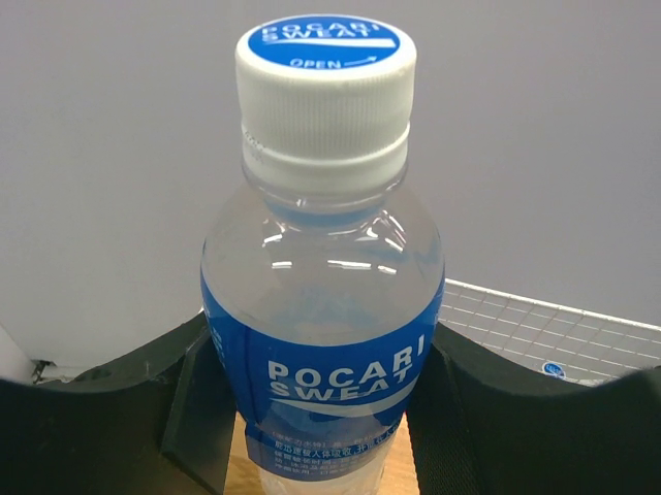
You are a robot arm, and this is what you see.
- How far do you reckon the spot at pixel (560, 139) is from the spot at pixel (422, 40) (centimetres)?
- Just about 18.9 centimetres.
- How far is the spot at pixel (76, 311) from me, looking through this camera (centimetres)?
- Its depth is about 59.6 centimetres.
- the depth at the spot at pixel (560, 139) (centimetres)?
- 42.2 centimetres.
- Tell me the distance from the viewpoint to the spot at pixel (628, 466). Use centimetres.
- Roughly 3.6 centimetres from the viewpoint.
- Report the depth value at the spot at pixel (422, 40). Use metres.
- Estimated at 0.351 metres.
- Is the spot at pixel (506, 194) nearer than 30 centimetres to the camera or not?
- no
